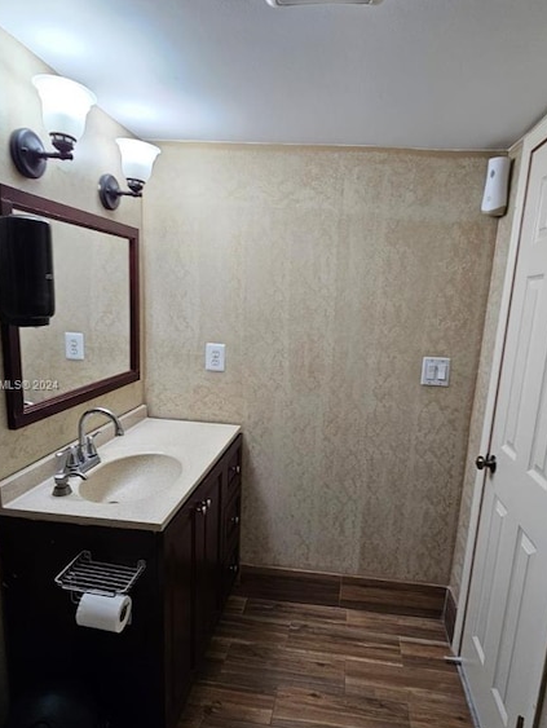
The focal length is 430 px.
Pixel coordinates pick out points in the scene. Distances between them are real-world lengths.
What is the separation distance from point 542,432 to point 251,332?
53.7 inches

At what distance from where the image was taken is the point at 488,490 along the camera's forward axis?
5.61 ft

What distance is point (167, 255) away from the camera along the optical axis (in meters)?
2.21

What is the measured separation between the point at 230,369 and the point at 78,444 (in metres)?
0.82

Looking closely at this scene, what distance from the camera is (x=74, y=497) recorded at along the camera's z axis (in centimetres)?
146

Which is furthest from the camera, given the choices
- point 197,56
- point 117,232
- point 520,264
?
point 117,232

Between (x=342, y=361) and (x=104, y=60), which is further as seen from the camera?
(x=342, y=361)

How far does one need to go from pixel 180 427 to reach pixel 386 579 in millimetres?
1380

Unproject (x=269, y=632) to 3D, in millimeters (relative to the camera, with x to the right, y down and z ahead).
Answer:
(-12, 1302, 2007)

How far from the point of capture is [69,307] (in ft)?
5.60

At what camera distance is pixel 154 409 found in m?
2.33

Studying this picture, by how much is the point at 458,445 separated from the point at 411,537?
559mm

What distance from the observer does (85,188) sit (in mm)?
1773

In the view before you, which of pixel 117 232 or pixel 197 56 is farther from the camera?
pixel 117 232

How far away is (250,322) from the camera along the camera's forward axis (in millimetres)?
2189

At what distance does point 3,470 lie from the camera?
54.7 inches

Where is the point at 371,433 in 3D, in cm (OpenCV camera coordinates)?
(51, 37, 216)

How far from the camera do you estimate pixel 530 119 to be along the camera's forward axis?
1.59m

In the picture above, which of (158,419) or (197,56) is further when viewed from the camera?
(158,419)

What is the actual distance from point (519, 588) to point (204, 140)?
7.38 ft

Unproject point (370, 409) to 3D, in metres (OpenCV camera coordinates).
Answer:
(0.50, 0.24, 2.15)

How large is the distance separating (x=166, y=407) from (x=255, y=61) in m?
1.59

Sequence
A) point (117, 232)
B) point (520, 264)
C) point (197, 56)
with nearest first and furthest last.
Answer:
1. point (197, 56)
2. point (520, 264)
3. point (117, 232)
